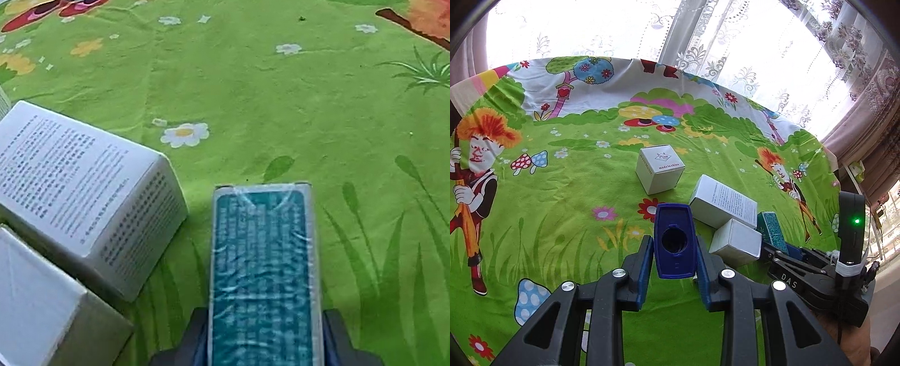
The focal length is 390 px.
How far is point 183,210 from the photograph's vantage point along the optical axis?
0.468ft

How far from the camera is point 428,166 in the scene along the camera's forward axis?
14.9cm

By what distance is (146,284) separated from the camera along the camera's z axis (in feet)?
0.45

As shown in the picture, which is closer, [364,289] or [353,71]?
[364,289]

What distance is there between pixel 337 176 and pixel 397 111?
4.8 cm

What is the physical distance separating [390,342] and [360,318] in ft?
0.04

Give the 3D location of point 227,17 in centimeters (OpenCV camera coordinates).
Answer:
(0.0, -9.8, 21.9)

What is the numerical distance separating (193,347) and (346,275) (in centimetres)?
6.2

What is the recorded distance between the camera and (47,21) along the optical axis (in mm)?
253

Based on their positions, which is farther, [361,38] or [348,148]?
[361,38]

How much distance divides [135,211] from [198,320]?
0.120ft

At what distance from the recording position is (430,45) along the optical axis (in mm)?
193

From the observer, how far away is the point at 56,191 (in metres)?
0.12

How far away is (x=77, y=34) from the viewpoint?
0.764ft

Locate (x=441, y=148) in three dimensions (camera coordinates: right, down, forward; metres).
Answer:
(0.095, -0.017, 0.154)

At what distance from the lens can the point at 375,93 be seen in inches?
6.86

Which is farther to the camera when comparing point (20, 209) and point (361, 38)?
point (361, 38)

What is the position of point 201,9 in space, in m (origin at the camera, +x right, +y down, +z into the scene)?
(-0.017, -0.107, 0.227)

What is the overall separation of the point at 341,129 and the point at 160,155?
0.278 ft

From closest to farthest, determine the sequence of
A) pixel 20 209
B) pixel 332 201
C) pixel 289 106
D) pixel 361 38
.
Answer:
pixel 20 209, pixel 332 201, pixel 289 106, pixel 361 38

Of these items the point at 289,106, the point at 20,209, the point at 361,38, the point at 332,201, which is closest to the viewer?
the point at 20,209

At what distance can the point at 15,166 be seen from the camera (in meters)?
0.13

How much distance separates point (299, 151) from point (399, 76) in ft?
0.24
